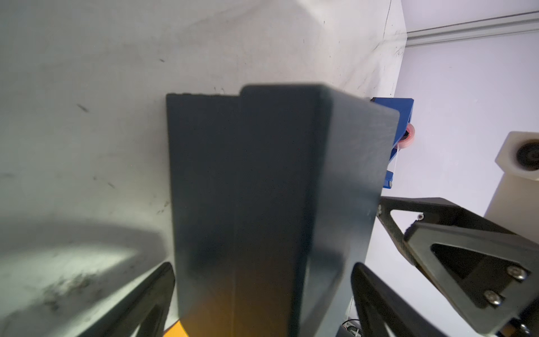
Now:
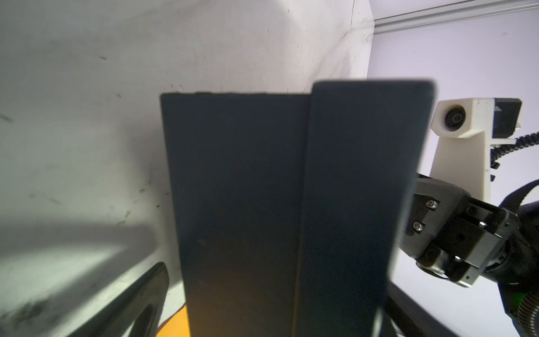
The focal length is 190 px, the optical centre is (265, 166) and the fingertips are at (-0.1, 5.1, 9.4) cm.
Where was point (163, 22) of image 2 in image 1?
[214, 30]
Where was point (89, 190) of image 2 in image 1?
[138, 178]
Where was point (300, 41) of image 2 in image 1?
[333, 51]
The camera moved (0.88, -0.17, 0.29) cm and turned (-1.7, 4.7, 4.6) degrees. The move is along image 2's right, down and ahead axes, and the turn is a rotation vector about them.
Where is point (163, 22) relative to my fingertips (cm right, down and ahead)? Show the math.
Same point in image 1: (214, 30)
Lens distortion: small
Corrected for the turn = (214, 30) rotated by (1.7, -4.7, -4.6) degrees = (184, 23)
Disparity in x = 184 − 163 = 21 px
Pixels from centre = 184 − 265 = -81 px
Depth = (focal length × move right − pixels from centre × move ahead) / disparity = (190 × 0.88 − (-81) × 0.29) / 21 = (167.2 − (-23.49)) / 21 = 190.69 / 21 = 9.1 cm
Right of the camera ≈ -4.8 cm
Down from the camera ≈ -6.4 cm
From the fingertips = (right, down, depth) − fingertips = (-4.8, -6.4, 9.1) − (-0.1, 5.1, 9.4) = (-4.7, -11.5, -0.3) cm
Between the fingers? no
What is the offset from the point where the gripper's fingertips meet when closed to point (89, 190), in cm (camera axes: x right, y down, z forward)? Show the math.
Same point in image 1: (138, 178)
Lens distortion: small
Corrected for the turn = (138, 178) rotated by (1.7, -4.7, -4.6) degrees = (116, 184)
Disparity in x = 116 − 89 = 27 px
Pixels from centre = 116 − 265 = -149 px
Depth = (focal length × move right − pixels from centre × move ahead) / disparity = (190 × 0.88 − (-149) × 0.29) / 27 = (167.2 − (-43.21)) / 27 = 210.41 / 27 = 7.8 cm
Right of the camera = (x − centre x) × depth / focal length = (89 − 265) × 7.8 / 190 = -7.2 cm
Down from the camera = (y − centre y) × depth / focal length = (190 − 166) × 7.8 / 190 = 1.0 cm
From the fingertips = (right, down, depth) − fingertips = (-7.2, 1.0, 7.8) − (-0.1, 5.1, 9.4) = (-7.1, -4.1, -1.6) cm
Between the fingers? no
